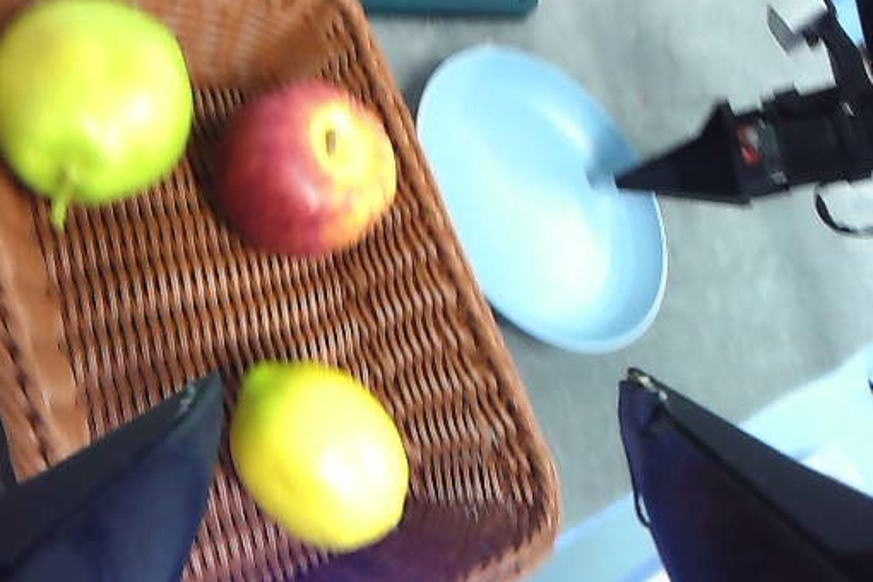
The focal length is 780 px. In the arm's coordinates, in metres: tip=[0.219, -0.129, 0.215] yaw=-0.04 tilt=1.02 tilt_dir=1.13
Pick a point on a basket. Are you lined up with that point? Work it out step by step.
Basket: at (206, 327)
Going straight down, the gripper lands at: (114, 565)
Error right in the picture ≈ 0.015 m
Error up in the picture ≈ 0.093 m
Picture right, in the arm's axes = (cos(yaw), sin(yaw)) = (cos(-0.04), sin(-0.04)) = (0.999, -0.040)
Picture up, in the arm's axes = (-sin(yaw), cos(yaw)) = (0.040, 0.999)
Move = error right · picture right + error up · picture up = 0.015 · (0.999, -0.040) + 0.093 · (0.040, 0.999) = (0.019, 0.092) m
Target = tip + move = (0.219, -0.129) + (0.019, 0.092) = (0.238, -0.037) m
Distance to move = √(0.019² + 0.092²) = 0.094 m
Lined up (within 0.02 m)? 0.094 ≥ 0.02, so no
